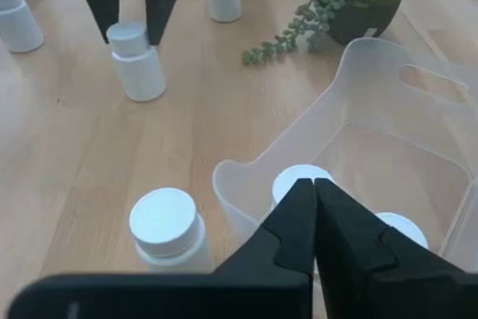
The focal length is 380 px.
Trimming one side off the image so that the cap @ <165, 218> is cut out, which side goes, the right or left?
left

Applying a synthetic depth-of-field filter focused right near the lens, which would lose more detail, the cap @ <165, 218> or the bottle @ <134, 52>?
the bottle

If someone blew on the cap @ <165, 218> from the side facing away from the middle of the photo, which way would it drift in the image, right or left?
right

If the camera moved only as far as the bottle @ <134, 52> is away, would it still fall short of the cap @ <165, 218>?
no

If the bottle @ <134, 52> were knocked straight sideways toward the farther of the photo's left and right edges, which edge would it head for, right or left?
right

